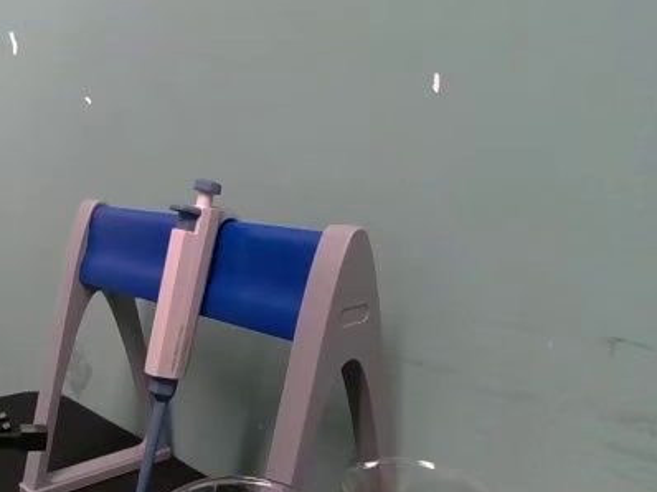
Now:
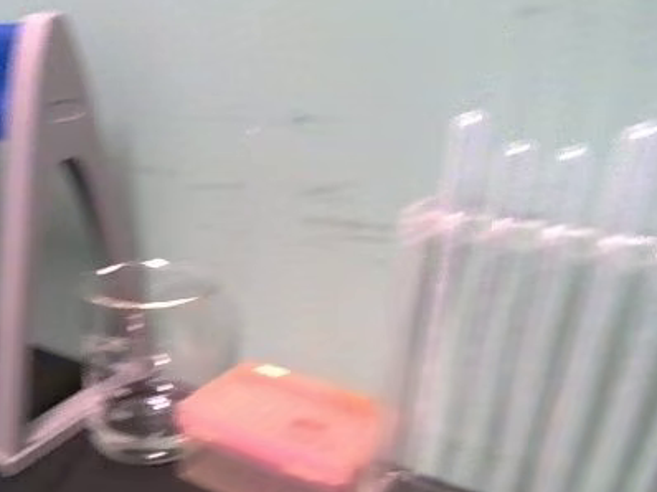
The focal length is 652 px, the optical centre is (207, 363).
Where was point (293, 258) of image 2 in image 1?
[587, 484]
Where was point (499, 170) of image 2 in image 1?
out of view
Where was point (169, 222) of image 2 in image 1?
[435, 418]
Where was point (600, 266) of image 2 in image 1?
out of view
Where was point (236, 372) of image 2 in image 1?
out of view
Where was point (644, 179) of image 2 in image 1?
out of view
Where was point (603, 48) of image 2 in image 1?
out of view
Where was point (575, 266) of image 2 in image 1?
out of view
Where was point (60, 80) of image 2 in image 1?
[353, 288]
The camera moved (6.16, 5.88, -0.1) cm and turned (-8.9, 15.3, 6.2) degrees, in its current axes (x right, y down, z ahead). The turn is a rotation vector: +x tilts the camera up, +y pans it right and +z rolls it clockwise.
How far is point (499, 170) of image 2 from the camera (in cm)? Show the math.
In image 1: out of view, so can't triangulate
Estimated depth ≈ 33.9 cm
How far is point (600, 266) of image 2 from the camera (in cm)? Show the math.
In image 1: out of view, so can't triangulate
Estimated depth ≈ 31.8 cm
